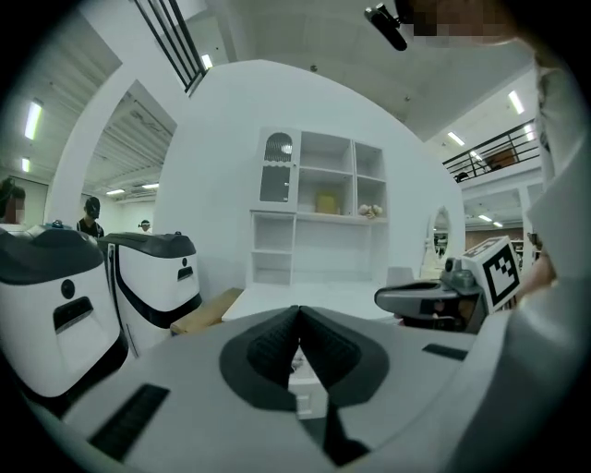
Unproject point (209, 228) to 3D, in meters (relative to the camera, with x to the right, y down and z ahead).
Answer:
(-0.734, -0.072, 1.060)

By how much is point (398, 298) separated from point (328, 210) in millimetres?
943

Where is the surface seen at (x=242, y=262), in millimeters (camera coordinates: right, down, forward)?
(-438, 207, 1075)

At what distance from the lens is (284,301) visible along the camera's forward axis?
2.261 feet

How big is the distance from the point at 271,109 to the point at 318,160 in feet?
2.549

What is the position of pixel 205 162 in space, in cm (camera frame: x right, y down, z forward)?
(-84.4, -69.7, 106.6)

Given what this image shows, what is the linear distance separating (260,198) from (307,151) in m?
0.659

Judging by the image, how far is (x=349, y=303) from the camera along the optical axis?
687 mm

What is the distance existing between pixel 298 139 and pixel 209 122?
109.1 cm

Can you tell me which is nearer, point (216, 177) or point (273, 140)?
point (273, 140)

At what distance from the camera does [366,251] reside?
1142 mm

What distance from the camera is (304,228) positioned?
3.593 ft

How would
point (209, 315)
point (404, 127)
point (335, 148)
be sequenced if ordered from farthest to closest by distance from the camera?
point (404, 127) → point (335, 148) → point (209, 315)

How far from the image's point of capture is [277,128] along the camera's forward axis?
2.826ft

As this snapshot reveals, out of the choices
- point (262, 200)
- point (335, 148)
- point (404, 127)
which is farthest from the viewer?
point (404, 127)

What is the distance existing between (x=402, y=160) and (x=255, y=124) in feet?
5.188

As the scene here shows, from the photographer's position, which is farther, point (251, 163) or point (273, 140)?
point (251, 163)

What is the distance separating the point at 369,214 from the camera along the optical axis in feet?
2.904

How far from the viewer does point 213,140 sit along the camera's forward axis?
3.525 ft

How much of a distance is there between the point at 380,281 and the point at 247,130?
5.795 ft

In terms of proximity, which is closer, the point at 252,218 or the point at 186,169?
the point at 252,218

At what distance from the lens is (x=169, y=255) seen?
58.5 centimetres

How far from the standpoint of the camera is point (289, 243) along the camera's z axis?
108.1 centimetres
